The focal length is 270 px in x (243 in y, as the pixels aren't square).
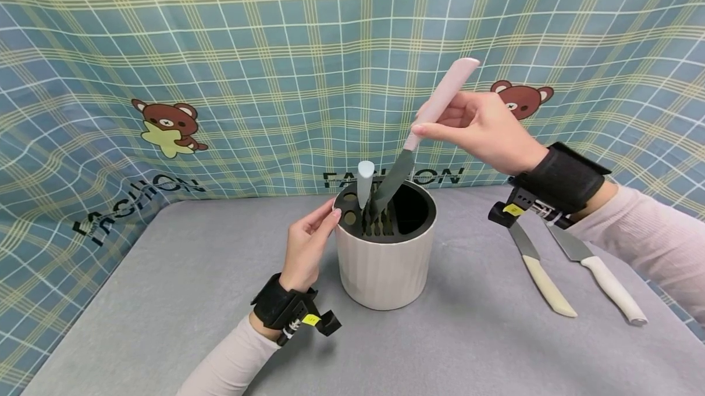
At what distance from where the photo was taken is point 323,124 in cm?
54.3

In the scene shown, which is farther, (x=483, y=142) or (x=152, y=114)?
(x=152, y=114)

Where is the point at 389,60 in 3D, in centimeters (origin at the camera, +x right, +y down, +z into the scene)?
(6.0, -24.7, 44.1)

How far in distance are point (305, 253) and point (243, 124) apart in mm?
322

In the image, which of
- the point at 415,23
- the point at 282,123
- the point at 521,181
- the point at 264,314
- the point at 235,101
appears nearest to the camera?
the point at 521,181

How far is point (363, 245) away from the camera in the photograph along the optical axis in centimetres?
34.5

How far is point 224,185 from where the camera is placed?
2.222ft

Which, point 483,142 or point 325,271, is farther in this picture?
point 325,271

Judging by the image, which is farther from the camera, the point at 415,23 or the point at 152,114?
the point at 152,114

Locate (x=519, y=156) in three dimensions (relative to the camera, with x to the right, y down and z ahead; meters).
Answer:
(0.154, -0.042, 0.251)

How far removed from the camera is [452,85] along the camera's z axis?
25.4 cm

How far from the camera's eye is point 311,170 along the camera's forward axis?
642 mm

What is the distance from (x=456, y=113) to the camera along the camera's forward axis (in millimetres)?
294

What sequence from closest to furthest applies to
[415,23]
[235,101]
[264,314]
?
[264,314]
[415,23]
[235,101]

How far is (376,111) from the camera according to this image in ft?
1.669

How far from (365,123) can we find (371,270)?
310 millimetres

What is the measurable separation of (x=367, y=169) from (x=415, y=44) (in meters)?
0.278

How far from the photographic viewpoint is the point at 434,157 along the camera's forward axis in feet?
2.018

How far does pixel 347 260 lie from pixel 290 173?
341mm

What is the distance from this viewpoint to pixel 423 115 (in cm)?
28.8

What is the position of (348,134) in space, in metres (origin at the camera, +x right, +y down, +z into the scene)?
(-0.009, -0.144, 0.557)

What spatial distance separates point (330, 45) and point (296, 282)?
1.245 feet

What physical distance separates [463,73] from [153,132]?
55.9 cm
